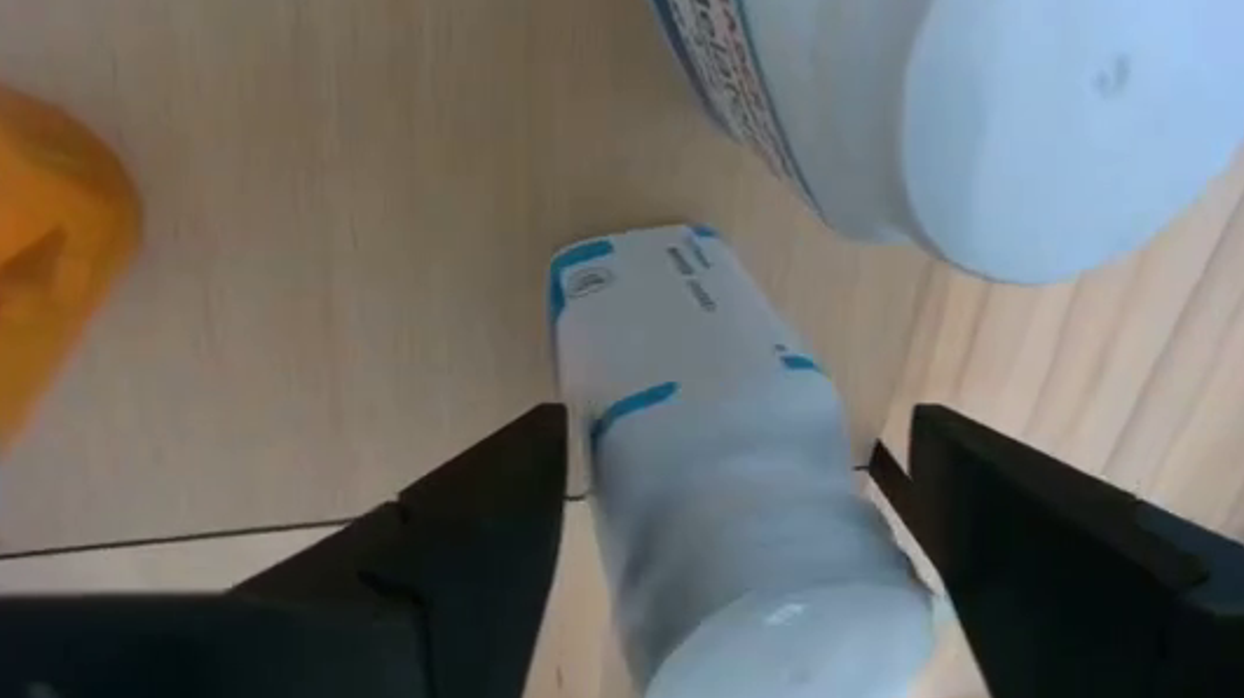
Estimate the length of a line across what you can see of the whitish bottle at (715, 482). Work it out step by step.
Physical span ≈ 3.5 cm
Edges: (593, 513), (848, 449)
Apparent span = √((848 − 593)² + (513 − 449)²) = 263 px
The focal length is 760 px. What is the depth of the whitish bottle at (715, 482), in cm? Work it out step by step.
Depth = focal length × physical span ÷ apparent span = 760 × 3.5 ÷ 263 = 10.1 cm
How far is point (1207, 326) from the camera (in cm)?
29.4
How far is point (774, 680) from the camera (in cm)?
8.5
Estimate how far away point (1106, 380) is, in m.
0.292
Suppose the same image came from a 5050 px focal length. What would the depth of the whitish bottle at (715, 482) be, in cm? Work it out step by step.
Depth = focal length × physical span ÷ apparent span = 5050 × 3.5 ÷ 263 = 67.2 cm
